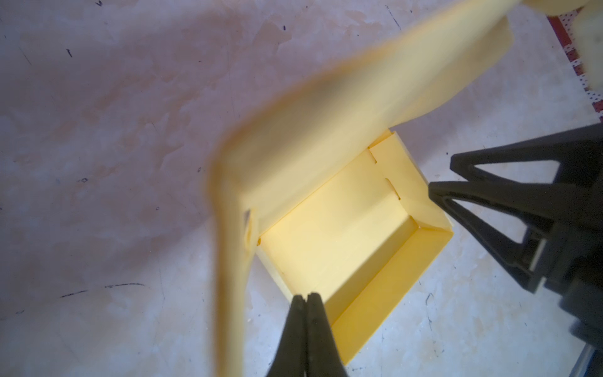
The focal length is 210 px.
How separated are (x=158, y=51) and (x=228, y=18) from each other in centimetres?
7.3

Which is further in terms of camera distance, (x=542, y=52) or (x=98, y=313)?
(x=542, y=52)

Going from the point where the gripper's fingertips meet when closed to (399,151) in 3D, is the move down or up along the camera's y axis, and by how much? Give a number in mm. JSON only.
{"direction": "up", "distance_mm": 81}

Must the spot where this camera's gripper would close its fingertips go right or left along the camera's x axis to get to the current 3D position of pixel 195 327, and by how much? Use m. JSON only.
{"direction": "left", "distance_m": 0.084}

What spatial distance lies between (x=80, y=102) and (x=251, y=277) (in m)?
0.183

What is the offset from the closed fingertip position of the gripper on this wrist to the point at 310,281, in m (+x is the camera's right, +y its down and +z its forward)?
(0.004, 0.029, 0.097)

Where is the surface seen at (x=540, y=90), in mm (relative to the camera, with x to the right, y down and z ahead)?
(382, -145, 346)

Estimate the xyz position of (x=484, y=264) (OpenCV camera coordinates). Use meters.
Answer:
(0.215, 0.088, 0.256)

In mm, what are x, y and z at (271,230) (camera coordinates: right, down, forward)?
(-31, 36, 188)

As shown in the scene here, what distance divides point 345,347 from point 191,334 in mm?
119

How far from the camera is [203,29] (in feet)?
0.650

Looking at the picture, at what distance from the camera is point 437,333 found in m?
0.223

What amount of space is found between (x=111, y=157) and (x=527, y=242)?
11.38 inches

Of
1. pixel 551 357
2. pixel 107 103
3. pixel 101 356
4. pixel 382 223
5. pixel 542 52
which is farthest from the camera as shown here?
pixel 542 52

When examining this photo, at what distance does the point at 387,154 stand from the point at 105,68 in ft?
0.827

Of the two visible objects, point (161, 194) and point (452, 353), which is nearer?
point (161, 194)

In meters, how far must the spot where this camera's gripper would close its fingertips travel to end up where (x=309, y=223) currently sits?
0.107

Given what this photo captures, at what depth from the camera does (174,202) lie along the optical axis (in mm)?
170

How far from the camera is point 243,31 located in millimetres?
210

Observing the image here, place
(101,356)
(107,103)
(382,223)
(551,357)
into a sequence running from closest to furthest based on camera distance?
(101,356) → (107,103) → (382,223) → (551,357)

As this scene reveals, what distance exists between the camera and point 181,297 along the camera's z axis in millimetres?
162

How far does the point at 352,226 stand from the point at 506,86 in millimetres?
330

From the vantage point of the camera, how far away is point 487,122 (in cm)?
29.5

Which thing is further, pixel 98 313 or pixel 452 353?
pixel 452 353

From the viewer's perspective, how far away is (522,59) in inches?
13.54

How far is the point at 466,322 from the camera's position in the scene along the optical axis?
235 mm

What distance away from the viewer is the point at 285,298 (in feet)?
0.601
